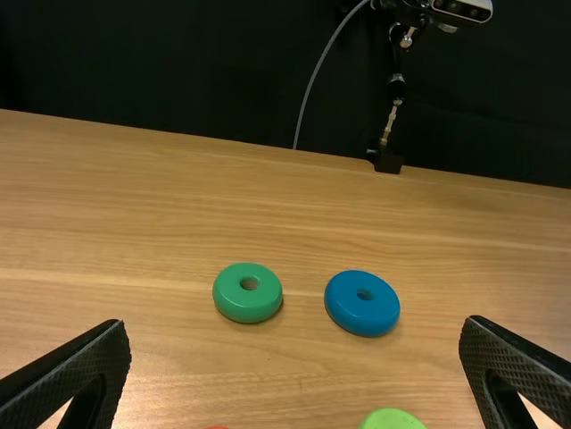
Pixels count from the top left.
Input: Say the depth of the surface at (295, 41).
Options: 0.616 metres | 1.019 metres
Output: 0.616 metres
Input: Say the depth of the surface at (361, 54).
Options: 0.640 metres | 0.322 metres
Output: 0.640 metres
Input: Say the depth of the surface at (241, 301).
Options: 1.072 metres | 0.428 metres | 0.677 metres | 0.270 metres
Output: 0.270 metres
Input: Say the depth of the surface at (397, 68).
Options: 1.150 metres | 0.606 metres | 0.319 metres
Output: 0.606 metres
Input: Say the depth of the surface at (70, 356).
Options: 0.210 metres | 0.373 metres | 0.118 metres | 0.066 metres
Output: 0.066 metres
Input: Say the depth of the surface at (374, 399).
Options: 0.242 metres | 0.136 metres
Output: 0.242 metres
